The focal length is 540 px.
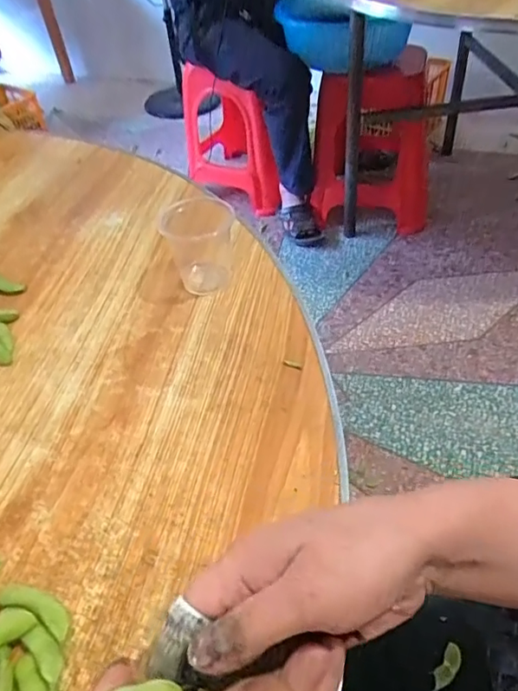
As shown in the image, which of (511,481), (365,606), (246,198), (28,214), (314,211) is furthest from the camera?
(246,198)

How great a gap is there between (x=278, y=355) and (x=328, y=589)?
227mm

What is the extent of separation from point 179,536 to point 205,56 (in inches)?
58.94

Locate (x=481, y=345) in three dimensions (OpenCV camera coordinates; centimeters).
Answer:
(54.9, 0.1, 133.9)

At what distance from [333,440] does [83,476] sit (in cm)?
16.9

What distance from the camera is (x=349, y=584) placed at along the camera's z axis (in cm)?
21.9

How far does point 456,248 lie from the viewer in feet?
5.15

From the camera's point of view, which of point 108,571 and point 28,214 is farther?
point 28,214

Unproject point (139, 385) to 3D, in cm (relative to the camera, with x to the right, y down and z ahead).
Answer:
(-9.1, 3.1, 41.4)

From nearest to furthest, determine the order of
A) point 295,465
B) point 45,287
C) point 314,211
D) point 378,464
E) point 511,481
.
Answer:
1. point 511,481
2. point 295,465
3. point 45,287
4. point 378,464
5. point 314,211

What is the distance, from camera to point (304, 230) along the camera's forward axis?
1.64 metres

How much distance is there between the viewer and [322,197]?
1.55 m

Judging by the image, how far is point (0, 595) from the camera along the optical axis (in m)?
0.31

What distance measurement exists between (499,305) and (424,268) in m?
0.23

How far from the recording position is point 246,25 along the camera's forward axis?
55.16 inches

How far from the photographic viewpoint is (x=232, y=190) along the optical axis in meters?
1.79

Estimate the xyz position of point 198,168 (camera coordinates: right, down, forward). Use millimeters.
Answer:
(-201, -593, 1813)

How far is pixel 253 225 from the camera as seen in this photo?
177.0cm

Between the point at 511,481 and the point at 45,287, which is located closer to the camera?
the point at 511,481

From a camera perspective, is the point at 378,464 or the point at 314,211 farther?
the point at 314,211

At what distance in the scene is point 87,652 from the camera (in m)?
0.29

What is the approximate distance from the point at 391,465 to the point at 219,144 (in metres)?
1.35

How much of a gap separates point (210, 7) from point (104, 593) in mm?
1469
